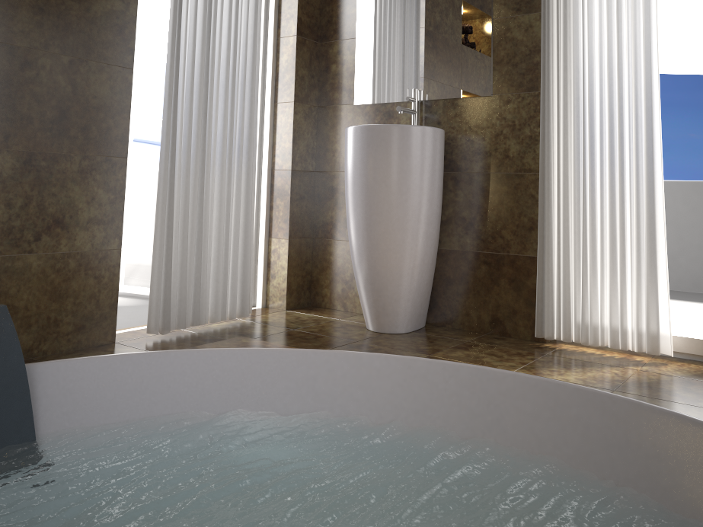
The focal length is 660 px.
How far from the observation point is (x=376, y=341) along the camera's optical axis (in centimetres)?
283

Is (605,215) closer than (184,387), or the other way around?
(184,387)

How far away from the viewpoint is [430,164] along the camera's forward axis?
2.84 m

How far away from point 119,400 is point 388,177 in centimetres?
156

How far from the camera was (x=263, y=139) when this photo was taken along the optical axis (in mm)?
3469

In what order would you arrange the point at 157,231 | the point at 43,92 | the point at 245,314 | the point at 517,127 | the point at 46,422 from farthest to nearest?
the point at 245,314, the point at 517,127, the point at 157,231, the point at 43,92, the point at 46,422

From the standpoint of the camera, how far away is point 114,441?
1437 millimetres

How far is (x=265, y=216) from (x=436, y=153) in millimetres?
1052

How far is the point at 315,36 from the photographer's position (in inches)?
136

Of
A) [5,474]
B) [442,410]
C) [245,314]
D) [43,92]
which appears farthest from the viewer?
[245,314]

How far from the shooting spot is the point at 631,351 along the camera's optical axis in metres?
2.81

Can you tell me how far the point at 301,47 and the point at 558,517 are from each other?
2725 mm

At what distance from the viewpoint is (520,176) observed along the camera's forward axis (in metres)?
2.90

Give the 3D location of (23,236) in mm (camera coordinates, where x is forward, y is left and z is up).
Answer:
(2282, 1128, 93)

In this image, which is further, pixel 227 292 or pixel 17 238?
pixel 227 292

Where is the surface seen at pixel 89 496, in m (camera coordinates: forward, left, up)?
(1.19, 0.44, -0.38)

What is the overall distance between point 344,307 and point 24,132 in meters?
1.81

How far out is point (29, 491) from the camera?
1198 mm

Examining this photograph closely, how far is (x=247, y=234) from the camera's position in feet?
10.1

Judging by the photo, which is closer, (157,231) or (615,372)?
(615,372)

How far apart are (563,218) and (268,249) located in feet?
4.98

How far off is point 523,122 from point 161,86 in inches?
82.9

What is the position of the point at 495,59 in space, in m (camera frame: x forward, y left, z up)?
(2.91, -0.66, 0.93)
